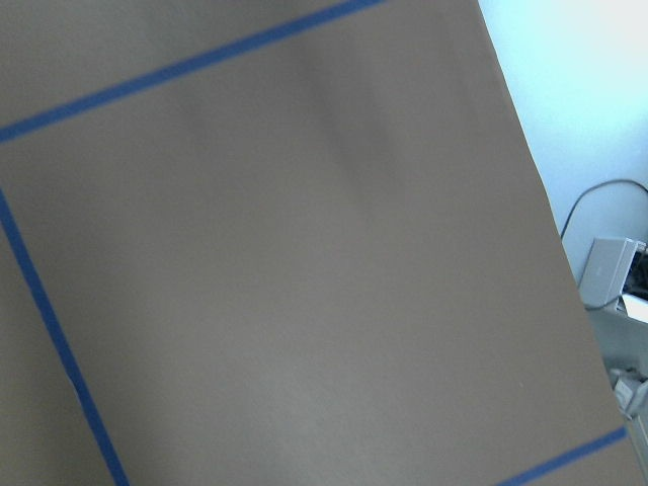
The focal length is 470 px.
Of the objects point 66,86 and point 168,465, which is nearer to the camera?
point 66,86

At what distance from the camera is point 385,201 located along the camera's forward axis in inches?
14.71

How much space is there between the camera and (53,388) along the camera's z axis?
0.356 meters

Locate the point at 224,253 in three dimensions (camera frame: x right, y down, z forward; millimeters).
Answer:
(-78, 10, 365)

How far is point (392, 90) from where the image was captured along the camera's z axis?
369 millimetres

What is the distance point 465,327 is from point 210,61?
292 millimetres

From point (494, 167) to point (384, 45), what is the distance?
132 millimetres

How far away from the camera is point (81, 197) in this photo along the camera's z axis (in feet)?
1.153

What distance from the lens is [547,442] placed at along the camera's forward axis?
39.7 centimetres

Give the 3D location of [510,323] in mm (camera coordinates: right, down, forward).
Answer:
(155, 68, 389)

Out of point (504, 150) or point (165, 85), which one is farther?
point (504, 150)

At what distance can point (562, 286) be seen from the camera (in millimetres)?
391

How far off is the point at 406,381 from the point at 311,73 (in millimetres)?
258

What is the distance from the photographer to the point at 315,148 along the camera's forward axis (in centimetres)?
36.6

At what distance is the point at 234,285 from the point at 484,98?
24.9 cm

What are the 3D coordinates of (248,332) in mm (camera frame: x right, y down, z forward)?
(-60, 72, 370)

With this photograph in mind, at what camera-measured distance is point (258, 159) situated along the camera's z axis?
1.190 feet

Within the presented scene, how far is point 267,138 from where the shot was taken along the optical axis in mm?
363

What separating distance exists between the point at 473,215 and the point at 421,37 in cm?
14.7

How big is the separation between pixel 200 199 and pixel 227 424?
0.588 ft
